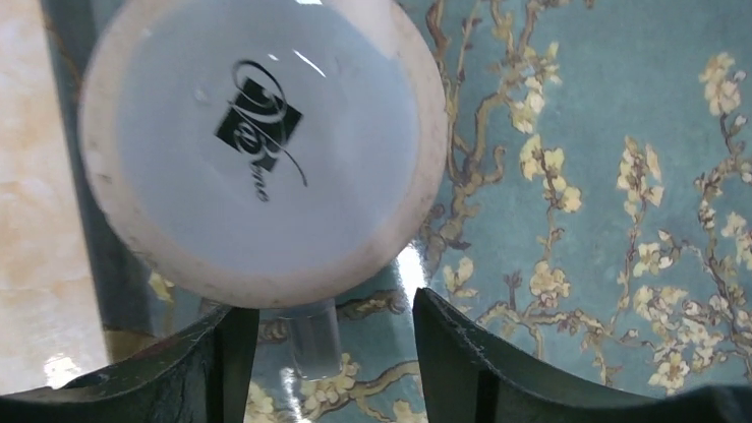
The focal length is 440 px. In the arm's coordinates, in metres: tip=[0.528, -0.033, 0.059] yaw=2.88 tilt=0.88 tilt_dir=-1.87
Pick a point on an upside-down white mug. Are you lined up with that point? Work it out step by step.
Upside-down white mug: at (263, 142)
Going straight down, the gripper lands at: (334, 288)
Error right in the picture ≈ -0.018 m
Error up in the picture ≈ 0.039 m
Picture right, in the arm's axes = (cos(yaw), sin(yaw)) = (cos(2.88), sin(2.88)) = (-0.966, 0.259)
Picture up, in the arm's axes = (-sin(yaw), cos(yaw)) = (-0.259, -0.966)
Move = error right * picture right + error up * picture up = -0.018 * (-0.966, 0.259) + 0.039 * (-0.259, -0.966) = (0.007, -0.042) m
Goal = tip + move = (0.528, -0.033) + (0.007, -0.042) = (0.535, -0.075) m
Distance to move = sqrt(0.007^2 + (-0.042)^2) = 0.043 m
Lined up (within 0.02 m)? 0.043 >= 0.02, so no
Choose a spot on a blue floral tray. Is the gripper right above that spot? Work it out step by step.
Blue floral tray: at (629, 193)
Going straight down, the gripper lands at: (334, 288)
Error right in the picture ≈ 0.125 m
Error up in the picture ≈ 0.041 m
Picture right, in the arm's axes = (cos(yaw), sin(yaw)) = (cos(2.88), sin(2.88)) = (-0.966, 0.259)
Picture up, in the arm's axes = (-sin(yaw), cos(yaw)) = (-0.259, -0.966)
Move = error right * picture right + error up * picture up = 0.125 * (-0.966, 0.259) + 0.041 * (-0.259, -0.966) = (-0.131, -0.007) m
Goal = tip + move = (0.528, -0.033) + (-0.131, -0.007) = (0.397, -0.040) m
Distance to move = sqrt((-0.131)^2 + (-0.007)^2) = 0.131 m
Lined up (within 0.02 m)? 0.131 >= 0.02, so no
